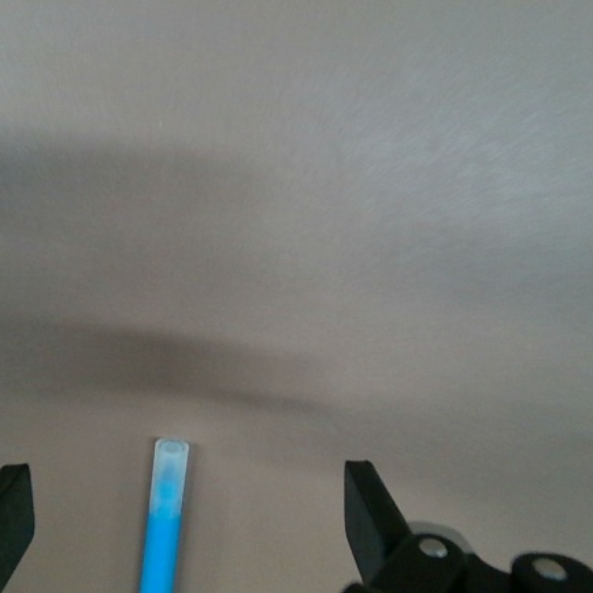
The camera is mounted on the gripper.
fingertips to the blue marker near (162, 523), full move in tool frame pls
0.017 m left, then 0.060 m down, then 0.070 m forward
